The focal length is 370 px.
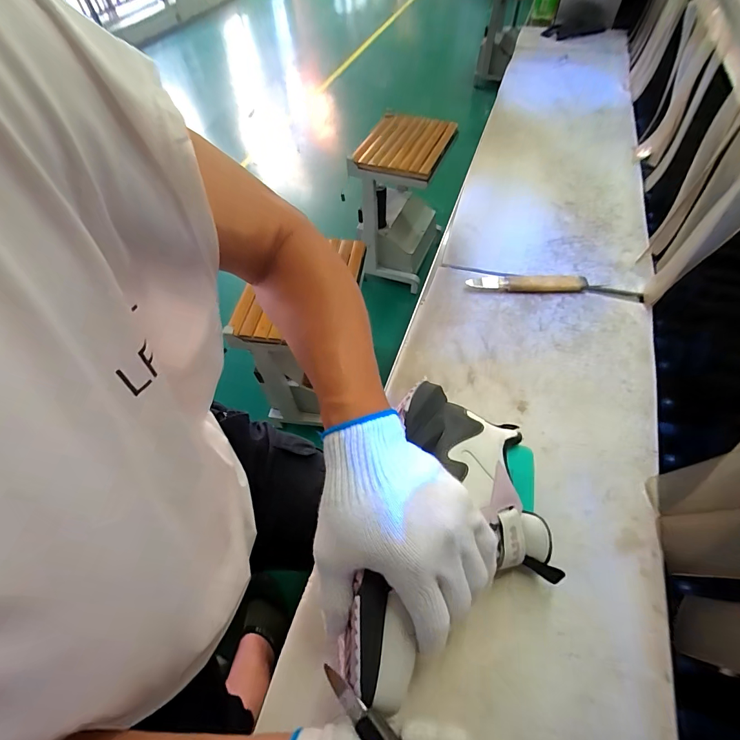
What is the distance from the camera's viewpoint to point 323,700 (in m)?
0.30

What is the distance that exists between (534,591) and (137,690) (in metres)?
0.32

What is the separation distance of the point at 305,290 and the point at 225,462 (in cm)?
24.5

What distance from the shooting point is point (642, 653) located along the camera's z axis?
0.990 ft

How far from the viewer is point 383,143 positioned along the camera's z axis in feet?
4.35

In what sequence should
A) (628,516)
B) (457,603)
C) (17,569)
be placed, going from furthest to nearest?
(628,516) → (457,603) → (17,569)

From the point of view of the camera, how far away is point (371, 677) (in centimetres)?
24.2

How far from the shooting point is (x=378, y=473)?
0.27m

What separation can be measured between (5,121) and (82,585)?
9.10 inches

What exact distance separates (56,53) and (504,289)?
499 millimetres

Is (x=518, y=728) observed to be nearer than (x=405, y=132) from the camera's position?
Yes

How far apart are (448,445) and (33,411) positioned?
28.3cm

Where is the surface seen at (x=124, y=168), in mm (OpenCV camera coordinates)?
(-144, -119, 219)

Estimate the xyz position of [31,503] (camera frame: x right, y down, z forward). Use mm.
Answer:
(-156, 62, 171)

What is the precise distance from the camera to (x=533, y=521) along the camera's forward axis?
0.33m

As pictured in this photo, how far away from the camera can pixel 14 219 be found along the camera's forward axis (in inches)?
6.85

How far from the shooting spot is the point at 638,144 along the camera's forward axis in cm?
74.6

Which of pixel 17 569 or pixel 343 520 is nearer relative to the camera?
pixel 17 569

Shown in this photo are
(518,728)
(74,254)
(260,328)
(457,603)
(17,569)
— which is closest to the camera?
(17,569)

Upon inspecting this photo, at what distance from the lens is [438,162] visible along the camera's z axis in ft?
3.98

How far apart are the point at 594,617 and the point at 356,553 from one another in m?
0.23

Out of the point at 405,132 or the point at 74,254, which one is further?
the point at 405,132

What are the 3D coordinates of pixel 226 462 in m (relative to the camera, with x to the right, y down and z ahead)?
(-0.176, 0.114, 0.457)
